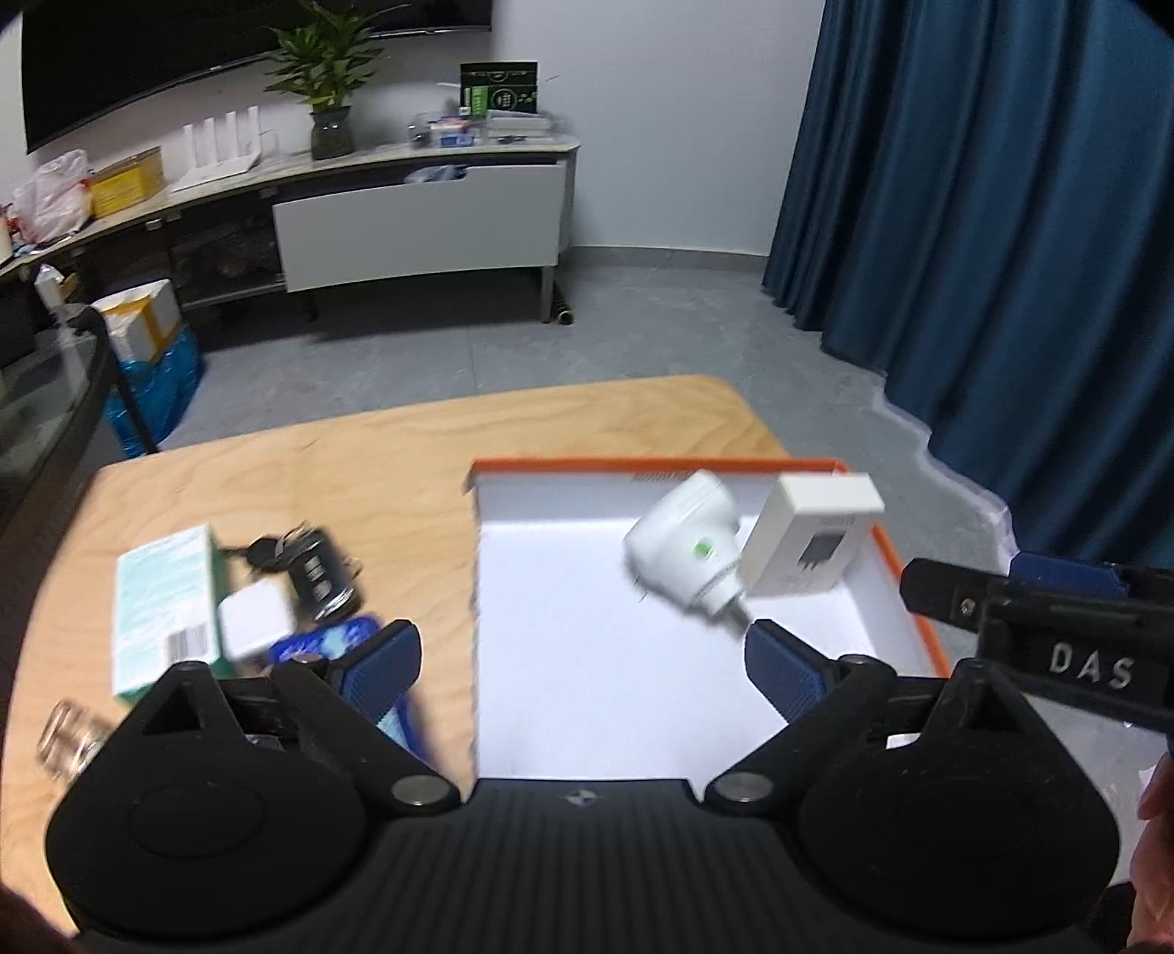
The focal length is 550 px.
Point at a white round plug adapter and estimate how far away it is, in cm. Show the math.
Pixel: (686, 547)
Opposite edges: (626, 561), (740, 548)
Apparent size = sqrt((740 - 626)^2 + (561 - 548)^2) = 115 px
Real size: about 6.0 cm
Distance = focal length * real size / apparent size = 550 * 6.0 / 115 = 28.7 cm
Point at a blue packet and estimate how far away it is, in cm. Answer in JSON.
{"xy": [330, 638], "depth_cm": 22.8}
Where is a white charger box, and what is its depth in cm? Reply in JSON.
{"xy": [811, 539], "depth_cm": 26.5}
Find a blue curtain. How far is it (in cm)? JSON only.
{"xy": [990, 219], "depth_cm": 79.8}
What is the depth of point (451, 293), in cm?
137.2
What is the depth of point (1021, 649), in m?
0.094
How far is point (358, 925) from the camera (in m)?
0.036
